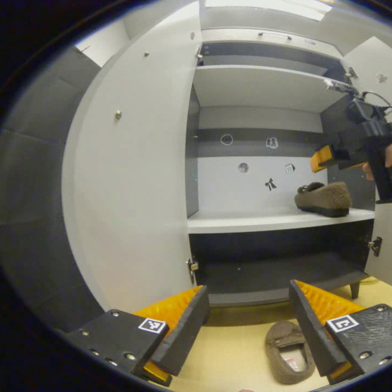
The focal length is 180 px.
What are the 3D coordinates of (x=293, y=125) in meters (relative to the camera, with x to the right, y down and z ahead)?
(0.406, -0.357, 0.617)

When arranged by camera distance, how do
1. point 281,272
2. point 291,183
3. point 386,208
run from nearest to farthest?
point 386,208
point 281,272
point 291,183

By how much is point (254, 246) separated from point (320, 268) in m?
0.292

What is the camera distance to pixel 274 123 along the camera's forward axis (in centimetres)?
62.8

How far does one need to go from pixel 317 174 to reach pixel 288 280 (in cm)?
52.9

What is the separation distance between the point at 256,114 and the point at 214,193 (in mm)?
425

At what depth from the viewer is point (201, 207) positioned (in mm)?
721

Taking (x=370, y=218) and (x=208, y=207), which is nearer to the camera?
(x=370, y=218)

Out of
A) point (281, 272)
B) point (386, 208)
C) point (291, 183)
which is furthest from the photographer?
point (291, 183)

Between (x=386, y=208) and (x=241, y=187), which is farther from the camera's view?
(x=241, y=187)

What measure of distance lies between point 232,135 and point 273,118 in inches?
8.05

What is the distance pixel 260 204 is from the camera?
68.7 cm

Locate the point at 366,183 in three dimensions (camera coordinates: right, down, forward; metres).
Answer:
(0.556, -0.052, 0.371)

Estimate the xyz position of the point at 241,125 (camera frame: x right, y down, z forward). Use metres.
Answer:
(0.175, -0.330, 0.649)

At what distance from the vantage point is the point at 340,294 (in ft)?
1.287

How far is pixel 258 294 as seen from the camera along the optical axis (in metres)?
0.387

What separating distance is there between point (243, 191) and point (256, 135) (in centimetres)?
27.6

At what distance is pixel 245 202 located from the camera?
69.7 cm

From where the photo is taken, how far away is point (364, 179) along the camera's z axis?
385 millimetres

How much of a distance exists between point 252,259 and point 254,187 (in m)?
0.336

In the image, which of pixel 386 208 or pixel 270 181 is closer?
pixel 386 208

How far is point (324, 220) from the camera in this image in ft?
1.147

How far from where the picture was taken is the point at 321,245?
0.614 m
